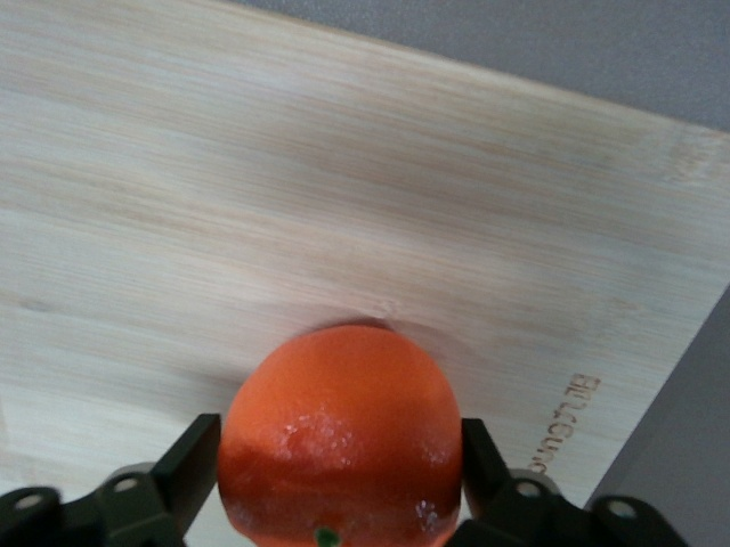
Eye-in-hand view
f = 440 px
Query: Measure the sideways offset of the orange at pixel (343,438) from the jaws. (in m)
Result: Taken left-right from the claw, the orange at pixel (343,438) is located 0.004 metres to the right.
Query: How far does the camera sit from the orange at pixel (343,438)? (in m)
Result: The distance from the camera to the orange at pixel (343,438) comes out to 0.113 metres.
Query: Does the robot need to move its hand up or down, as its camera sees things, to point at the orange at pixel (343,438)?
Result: In image space, the end effector points at the orange at pixel (343,438) after moving up.
